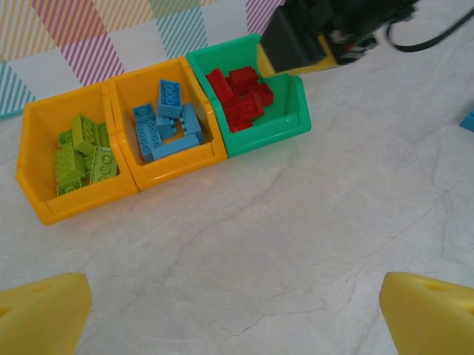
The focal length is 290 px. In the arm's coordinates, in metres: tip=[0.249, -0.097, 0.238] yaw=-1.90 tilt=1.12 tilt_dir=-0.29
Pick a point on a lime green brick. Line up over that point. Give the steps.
Lime green brick: pixel (86, 138)
Going straight down, the gripper lands: below the picture
Error right in the picture ≈ -0.227 m
Error up in the picture ≈ 0.271 m
Picture right, in the arm's axes = (cos(yaw), sin(yaw)) = (cos(-1.90), sin(-1.90)) = (-0.323, -0.946)
Picture up, in the arm's axes = (-sin(yaw), cos(yaw)) = (0.946, -0.323)
Move = error right × picture right + error up × picture up = -0.227 × (-0.323, -0.946) + 0.271 × (0.946, -0.323) = (0.330, 0.127) m
New position = tip + move = (0.249, -0.097) + (0.330, 0.127) = (0.579, 0.030) m
Length of the move = √(0.330² + 0.127²) = 0.354 m
Lined up before moving (within 0.02 m)? 0.354 ≥ 0.02, so no
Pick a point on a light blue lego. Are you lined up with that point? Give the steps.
Light blue lego: pixel (168, 103)
Going straight down, the gripper lands: below the picture
Error right in the picture ≈ -0.106 m
Error up in the picture ≈ 0.310 m
Picture right, in the arm's axes = (cos(yaw), sin(yaw)) = (cos(-1.90), sin(-1.90)) = (-0.323, -0.946)
Picture up, in the arm's axes = (-sin(yaw), cos(yaw)) = (0.946, -0.323)
Move = error right × picture right + error up × picture up = -0.106 × (-0.323, -0.946) + 0.310 × (0.946, -0.323) = (0.327, 0.000) m
New position = tip + move = (0.249, -0.097) + (0.327, 0.000) = (0.576, -0.097) m
Length of the move = √(0.327² + 0.000²) = 0.327 m
Lined up (within 0.02 m)? 0.327 ≥ 0.02, so no
